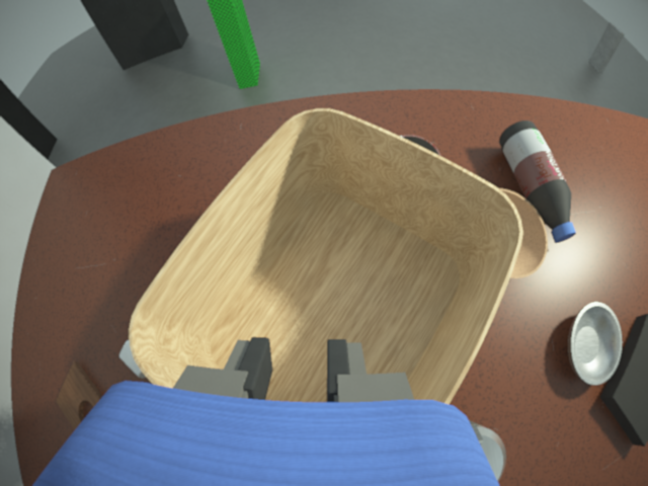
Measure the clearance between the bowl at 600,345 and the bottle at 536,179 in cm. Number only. 8.1
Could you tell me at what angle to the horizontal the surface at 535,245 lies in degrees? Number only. 45
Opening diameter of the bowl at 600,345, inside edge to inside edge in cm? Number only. 8.7
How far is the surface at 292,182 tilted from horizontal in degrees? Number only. 90
